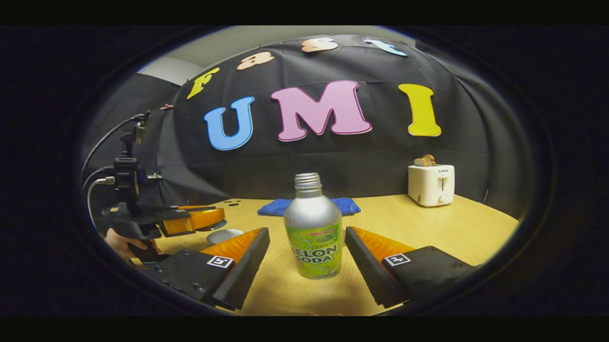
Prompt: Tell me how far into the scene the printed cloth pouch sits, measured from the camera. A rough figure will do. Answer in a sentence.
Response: I'd need a view that shows the printed cloth pouch, and this one doesn't.

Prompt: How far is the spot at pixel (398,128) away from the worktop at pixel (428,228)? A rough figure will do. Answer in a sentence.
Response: The spot at pixel (398,128) and the worktop at pixel (428,228) sit about 41 centimetres from each other.

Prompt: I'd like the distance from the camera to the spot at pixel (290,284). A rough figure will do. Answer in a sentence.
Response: In this image, the depth of the spot at pixel (290,284) is roughly 17 centimetres.

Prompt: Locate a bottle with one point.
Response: (313,228)

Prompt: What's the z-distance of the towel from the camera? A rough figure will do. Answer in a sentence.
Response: In camera coordinates, the towel has a depth of 55 centimetres.

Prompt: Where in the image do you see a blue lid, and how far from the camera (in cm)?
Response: I'd need a view that shows the blue lid, and this one doesn't.

